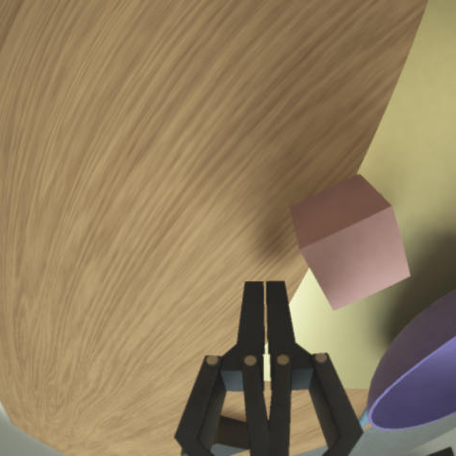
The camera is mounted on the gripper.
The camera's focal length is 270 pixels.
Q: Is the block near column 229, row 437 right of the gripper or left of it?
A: Left
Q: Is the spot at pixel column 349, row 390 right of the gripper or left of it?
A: Right
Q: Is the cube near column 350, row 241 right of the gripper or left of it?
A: Right
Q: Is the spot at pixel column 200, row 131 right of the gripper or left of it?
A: Left
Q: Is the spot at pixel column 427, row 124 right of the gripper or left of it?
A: Right
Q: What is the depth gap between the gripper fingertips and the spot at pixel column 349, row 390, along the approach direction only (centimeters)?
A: 1.4 cm
